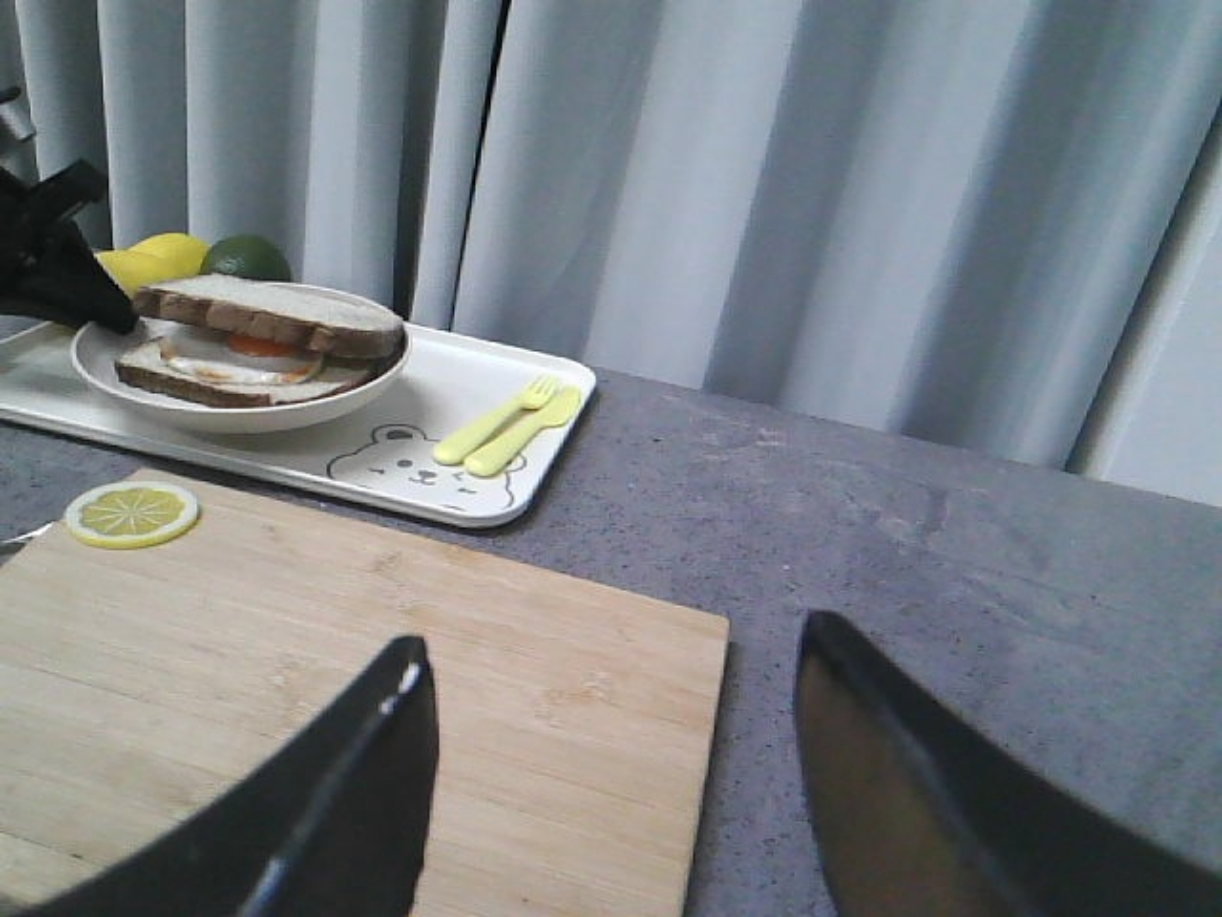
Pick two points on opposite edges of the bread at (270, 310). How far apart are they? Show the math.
Physical span ≈ 16.2 cm
Edge pixels: (150, 286), (402, 338)
Span in pixels = sqrt((402 - 150)^2 + (338 - 286)^2) = 257 px
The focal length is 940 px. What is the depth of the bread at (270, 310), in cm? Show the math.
Distance = focal length * physical span / span in pixels = 940 * 16.2 / 257 = 59.3 cm
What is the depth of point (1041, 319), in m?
0.752
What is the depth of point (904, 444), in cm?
75.6
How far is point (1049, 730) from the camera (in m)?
0.461
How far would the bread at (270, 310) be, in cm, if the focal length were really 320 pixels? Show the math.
Distance = focal length * physical span / span in pixels = 320 * 16.2 / 257 = 20.2 cm
